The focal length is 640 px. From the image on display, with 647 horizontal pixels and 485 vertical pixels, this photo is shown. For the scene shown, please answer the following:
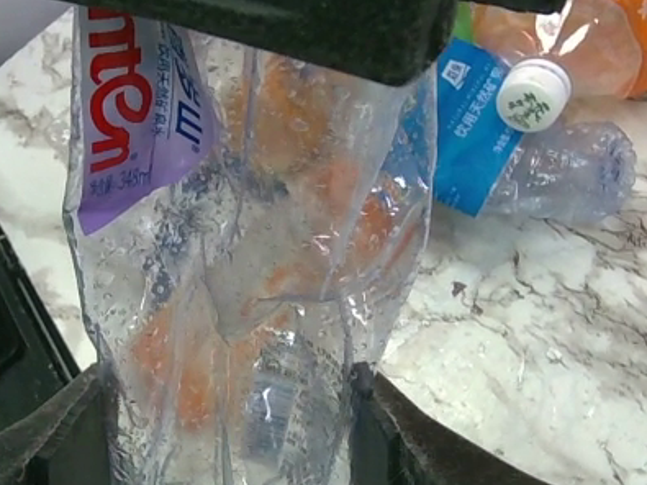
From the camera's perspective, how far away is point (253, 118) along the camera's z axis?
4.70 inches

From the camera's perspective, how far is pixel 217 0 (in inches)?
2.64

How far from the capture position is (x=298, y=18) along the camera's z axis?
2.56 inches

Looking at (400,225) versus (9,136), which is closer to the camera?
(400,225)

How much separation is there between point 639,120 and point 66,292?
1.268 feet

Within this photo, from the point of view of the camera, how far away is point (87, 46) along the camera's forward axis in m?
0.102

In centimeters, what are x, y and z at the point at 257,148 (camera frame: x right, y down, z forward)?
(-1.2, -1.7, 12.0)

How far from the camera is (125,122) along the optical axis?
0.357 feet

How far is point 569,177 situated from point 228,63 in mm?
245

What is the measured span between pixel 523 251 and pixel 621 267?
1.93 inches

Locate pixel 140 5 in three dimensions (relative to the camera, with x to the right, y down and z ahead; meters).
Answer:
(-0.020, -0.026, 0.070)

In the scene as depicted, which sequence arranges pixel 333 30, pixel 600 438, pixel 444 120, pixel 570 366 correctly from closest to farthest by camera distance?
pixel 333 30
pixel 600 438
pixel 570 366
pixel 444 120

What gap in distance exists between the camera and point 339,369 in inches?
5.14

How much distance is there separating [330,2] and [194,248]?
0.066 meters

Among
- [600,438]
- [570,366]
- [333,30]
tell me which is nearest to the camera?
[333,30]

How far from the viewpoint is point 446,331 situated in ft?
1.156

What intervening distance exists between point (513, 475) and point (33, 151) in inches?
21.87

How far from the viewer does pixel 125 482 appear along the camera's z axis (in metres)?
0.125

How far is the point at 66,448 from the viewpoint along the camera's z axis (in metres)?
0.094

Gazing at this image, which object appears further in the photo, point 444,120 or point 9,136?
point 9,136

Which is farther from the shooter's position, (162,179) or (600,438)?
(600,438)

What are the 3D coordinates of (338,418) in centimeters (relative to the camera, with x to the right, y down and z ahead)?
(0.3, 3.7, 13.2)

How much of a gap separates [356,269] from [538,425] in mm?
225
